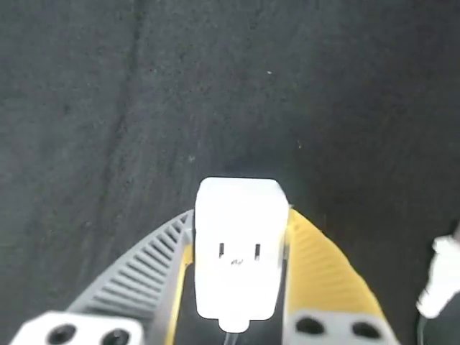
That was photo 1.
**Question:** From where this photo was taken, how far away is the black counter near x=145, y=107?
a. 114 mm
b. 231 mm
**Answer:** a

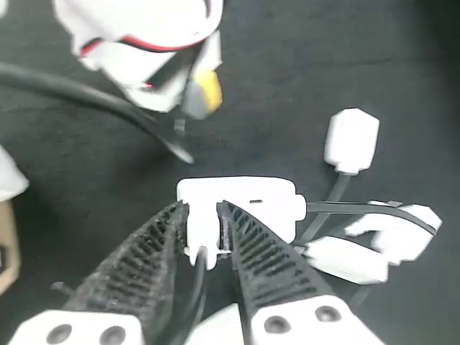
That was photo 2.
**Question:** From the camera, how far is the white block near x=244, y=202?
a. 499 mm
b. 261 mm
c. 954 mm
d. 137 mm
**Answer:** d

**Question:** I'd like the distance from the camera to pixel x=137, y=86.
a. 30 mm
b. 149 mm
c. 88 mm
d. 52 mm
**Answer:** b

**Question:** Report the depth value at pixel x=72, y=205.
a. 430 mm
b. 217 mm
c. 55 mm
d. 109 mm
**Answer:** b

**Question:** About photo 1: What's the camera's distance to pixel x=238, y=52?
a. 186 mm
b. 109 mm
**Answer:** b

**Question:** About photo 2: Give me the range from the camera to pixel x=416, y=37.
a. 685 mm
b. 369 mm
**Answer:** b

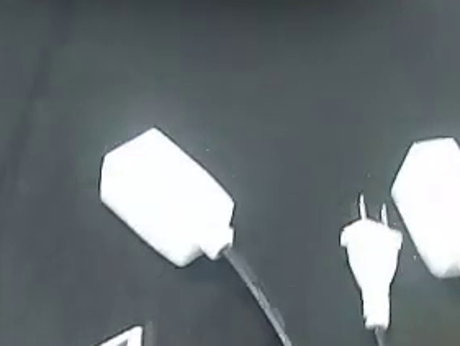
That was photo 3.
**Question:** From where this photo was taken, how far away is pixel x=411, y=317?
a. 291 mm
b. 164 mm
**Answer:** a

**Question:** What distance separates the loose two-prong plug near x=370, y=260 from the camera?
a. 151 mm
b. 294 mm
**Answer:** b

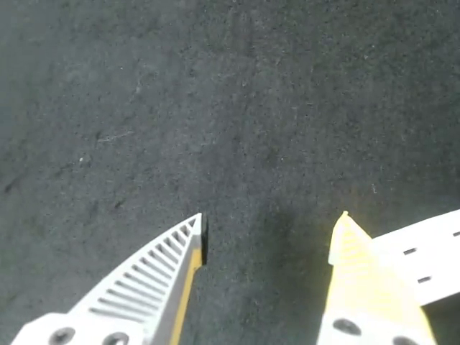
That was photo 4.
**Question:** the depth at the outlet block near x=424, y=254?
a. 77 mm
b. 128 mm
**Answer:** b

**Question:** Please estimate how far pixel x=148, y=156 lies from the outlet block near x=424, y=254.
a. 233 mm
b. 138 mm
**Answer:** b

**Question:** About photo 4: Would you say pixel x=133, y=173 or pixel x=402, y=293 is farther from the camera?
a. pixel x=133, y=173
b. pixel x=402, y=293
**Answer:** a

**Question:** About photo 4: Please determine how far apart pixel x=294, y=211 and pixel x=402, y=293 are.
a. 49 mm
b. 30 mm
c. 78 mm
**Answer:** c

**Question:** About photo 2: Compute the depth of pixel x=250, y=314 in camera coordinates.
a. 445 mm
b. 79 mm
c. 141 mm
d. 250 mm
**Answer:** b

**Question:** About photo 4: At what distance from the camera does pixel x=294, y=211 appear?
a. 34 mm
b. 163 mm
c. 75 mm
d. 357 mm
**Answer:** b

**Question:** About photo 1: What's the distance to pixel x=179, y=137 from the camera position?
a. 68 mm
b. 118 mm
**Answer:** b

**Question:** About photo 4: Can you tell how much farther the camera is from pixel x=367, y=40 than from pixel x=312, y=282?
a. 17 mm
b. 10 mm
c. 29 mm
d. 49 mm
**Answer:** c

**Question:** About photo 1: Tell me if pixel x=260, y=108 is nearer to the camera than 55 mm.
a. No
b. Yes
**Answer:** a

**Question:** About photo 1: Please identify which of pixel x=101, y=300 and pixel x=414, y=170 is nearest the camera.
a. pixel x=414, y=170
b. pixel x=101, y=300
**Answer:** b

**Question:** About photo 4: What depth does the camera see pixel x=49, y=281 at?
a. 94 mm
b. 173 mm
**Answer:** b

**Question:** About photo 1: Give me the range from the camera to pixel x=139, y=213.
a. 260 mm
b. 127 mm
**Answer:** b

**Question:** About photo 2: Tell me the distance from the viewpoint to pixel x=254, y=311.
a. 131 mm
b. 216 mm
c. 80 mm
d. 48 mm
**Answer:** c

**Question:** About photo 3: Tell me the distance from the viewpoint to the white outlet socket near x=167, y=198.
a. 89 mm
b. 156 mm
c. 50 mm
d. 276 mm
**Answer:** d

